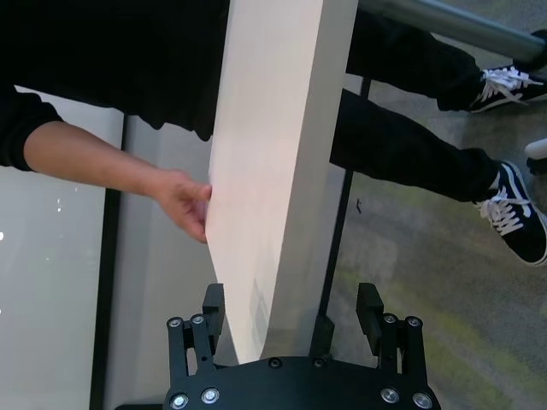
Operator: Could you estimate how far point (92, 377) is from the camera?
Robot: 55.6 in
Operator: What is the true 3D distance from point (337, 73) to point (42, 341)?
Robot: 63.7 in
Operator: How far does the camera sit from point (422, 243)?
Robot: 44.8 in
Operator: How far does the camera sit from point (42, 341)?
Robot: 52.1 in
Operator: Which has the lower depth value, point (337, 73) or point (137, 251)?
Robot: Point (337, 73)
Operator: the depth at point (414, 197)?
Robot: 46.8 in
